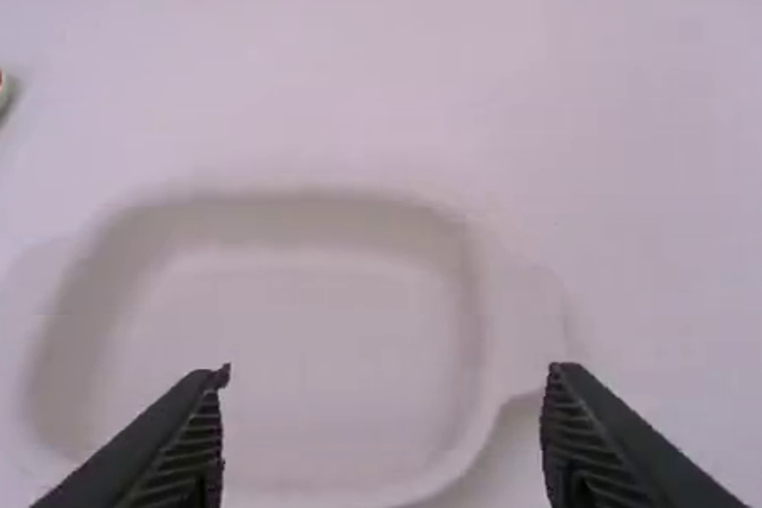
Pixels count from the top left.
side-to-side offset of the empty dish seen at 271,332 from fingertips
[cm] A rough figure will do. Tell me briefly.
Probably 5 centimetres to the left.

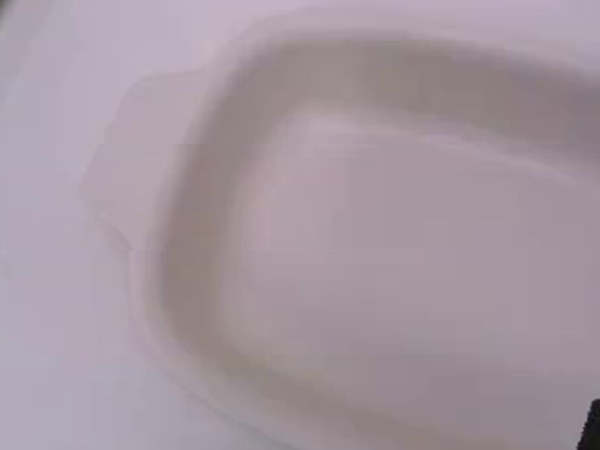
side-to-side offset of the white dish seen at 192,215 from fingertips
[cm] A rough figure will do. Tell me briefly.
Probably 3 centimetres to the left.

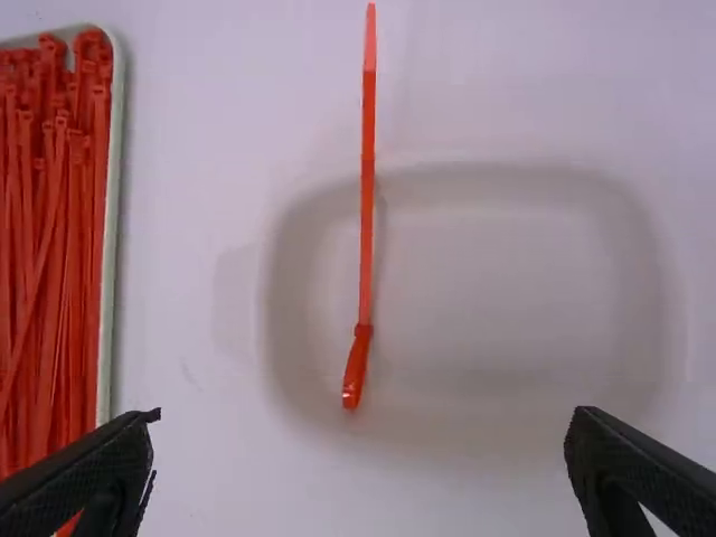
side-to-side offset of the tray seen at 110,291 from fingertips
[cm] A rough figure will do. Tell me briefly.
Probably 17 centimetres to the left.

